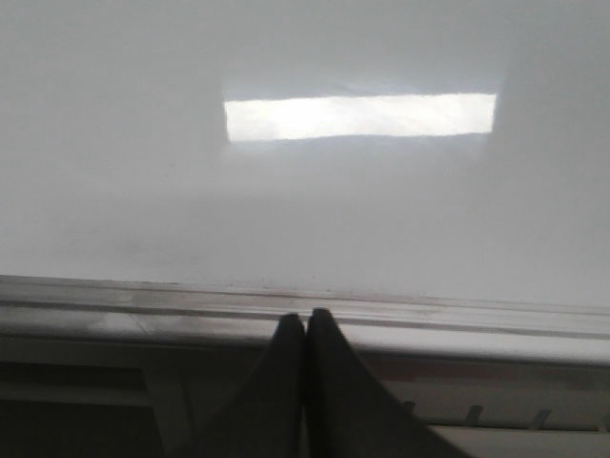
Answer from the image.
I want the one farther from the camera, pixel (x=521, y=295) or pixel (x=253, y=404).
pixel (x=521, y=295)
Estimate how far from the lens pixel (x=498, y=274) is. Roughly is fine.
0.20 metres
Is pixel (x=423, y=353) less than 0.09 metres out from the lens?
nope
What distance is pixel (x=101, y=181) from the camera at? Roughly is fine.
0.19 metres
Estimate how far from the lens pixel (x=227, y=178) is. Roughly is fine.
0.20 metres
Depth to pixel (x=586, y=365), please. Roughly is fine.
0.20 metres
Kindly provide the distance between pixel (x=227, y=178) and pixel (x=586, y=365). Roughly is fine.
0.17 metres
